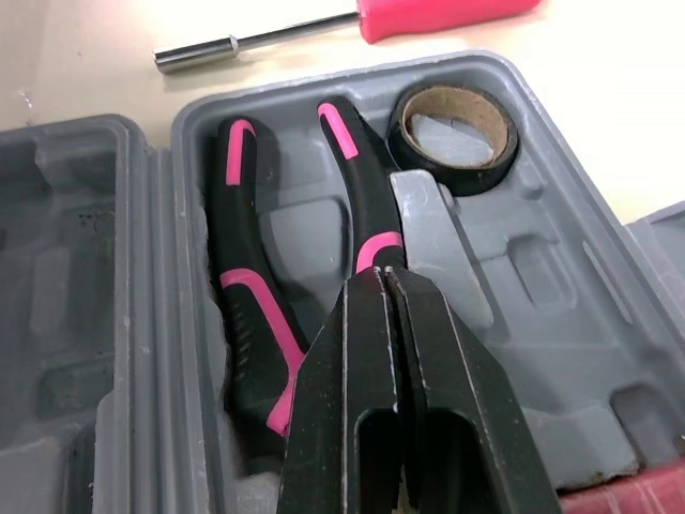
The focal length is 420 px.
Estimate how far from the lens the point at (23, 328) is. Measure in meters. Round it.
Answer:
The camera is 0.11 m from the point at (23, 328).
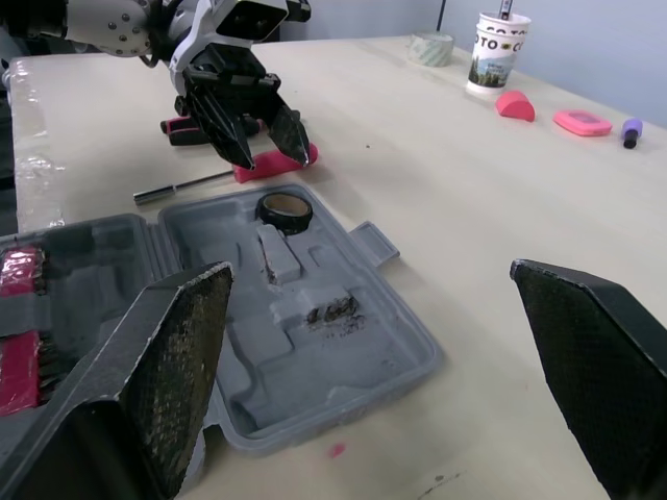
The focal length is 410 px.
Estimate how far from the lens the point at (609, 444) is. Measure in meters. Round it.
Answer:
The camera is 0.07 m from the point at (609, 444).
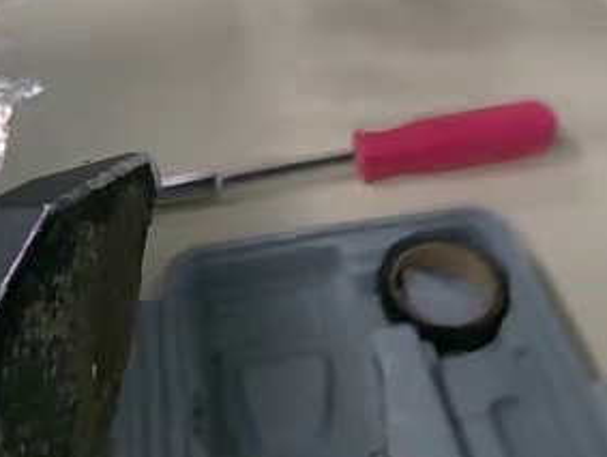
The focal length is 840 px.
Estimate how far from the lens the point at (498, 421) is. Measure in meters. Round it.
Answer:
The camera is 0.25 m from the point at (498, 421).
